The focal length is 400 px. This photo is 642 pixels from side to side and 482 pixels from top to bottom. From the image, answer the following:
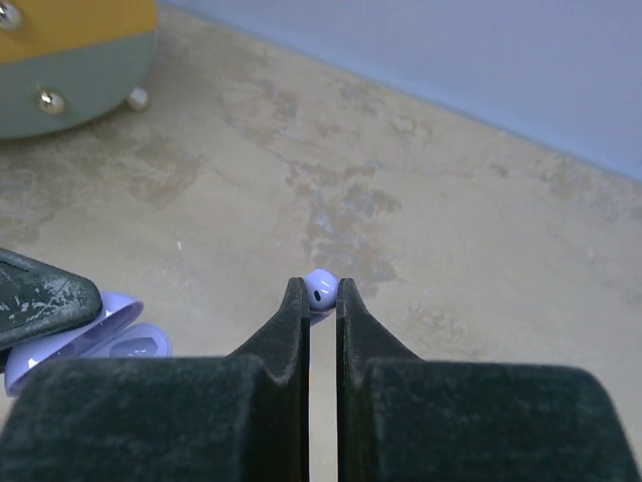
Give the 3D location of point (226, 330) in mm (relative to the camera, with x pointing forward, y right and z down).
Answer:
(329, -85, 71)

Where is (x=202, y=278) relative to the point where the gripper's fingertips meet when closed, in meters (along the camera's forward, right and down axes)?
(0.199, -0.110, 0.013)

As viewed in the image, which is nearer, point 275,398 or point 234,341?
point 275,398

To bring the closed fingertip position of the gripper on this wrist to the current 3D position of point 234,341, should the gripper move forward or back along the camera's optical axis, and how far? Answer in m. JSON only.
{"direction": "forward", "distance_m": 0.176}

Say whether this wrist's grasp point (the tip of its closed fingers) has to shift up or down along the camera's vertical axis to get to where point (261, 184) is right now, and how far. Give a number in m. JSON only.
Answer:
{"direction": "up", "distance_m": 0.080}

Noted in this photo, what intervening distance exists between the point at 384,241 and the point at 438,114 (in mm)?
219

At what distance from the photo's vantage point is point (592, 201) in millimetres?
475

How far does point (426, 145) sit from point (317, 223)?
0.605 feet

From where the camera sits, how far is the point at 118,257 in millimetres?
347

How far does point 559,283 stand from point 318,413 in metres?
0.281

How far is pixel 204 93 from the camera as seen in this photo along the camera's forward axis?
468mm

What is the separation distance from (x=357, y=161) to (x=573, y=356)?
292mm

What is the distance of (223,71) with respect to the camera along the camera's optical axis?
0.493 metres

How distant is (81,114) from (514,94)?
499mm

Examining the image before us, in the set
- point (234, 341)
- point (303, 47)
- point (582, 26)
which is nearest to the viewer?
point (234, 341)

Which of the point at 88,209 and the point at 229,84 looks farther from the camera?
the point at 229,84

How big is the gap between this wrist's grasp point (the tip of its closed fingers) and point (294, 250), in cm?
23.0

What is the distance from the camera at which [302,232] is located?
0.389 metres

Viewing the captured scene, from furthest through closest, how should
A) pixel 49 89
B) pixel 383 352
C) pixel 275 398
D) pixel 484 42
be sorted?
pixel 484 42, pixel 49 89, pixel 383 352, pixel 275 398

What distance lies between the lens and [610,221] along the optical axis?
46.2cm

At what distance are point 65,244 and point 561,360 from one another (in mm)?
462

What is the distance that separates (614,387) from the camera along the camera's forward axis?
355 mm

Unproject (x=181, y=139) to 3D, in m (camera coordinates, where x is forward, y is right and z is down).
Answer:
(0.426, -0.160, -0.117)

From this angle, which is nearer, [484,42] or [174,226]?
[174,226]

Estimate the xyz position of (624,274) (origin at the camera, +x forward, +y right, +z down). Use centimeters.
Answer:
(42.3, 32.3, 3.1)

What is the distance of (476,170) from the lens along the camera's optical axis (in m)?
0.471

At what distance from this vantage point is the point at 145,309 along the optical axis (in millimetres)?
328
